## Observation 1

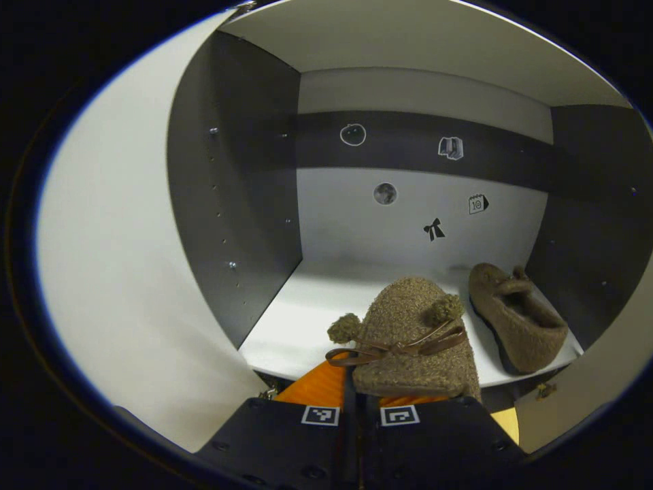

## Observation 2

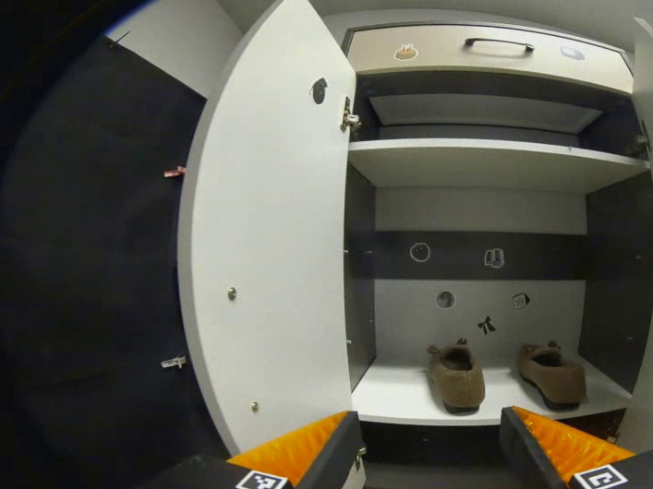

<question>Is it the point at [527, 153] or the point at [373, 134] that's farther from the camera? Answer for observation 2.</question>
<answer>The point at [373, 134]</answer>
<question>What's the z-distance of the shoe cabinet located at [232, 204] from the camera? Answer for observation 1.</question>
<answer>21.7 cm</answer>
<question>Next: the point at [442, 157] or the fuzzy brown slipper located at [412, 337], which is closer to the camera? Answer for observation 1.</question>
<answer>The fuzzy brown slipper located at [412, 337]</answer>
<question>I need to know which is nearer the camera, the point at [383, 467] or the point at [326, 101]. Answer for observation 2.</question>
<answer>The point at [326, 101]</answer>
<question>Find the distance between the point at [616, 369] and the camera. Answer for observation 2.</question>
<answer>27.9 cm</answer>
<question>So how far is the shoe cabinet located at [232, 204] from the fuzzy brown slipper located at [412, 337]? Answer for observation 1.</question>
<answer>21.6 cm</answer>
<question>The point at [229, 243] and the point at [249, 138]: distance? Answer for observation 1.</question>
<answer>13.8 cm</answer>
